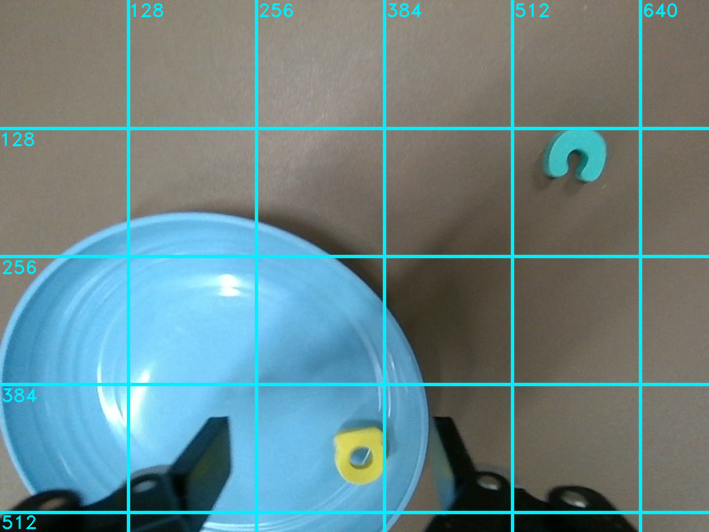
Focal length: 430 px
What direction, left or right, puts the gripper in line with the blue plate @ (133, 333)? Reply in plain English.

It's left for the blue plate @ (133, 333).

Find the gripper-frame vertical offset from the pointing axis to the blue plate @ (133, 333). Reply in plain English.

Nudge it 28 millimetres up.

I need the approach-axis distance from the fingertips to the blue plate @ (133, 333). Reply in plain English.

47 millimetres ahead.

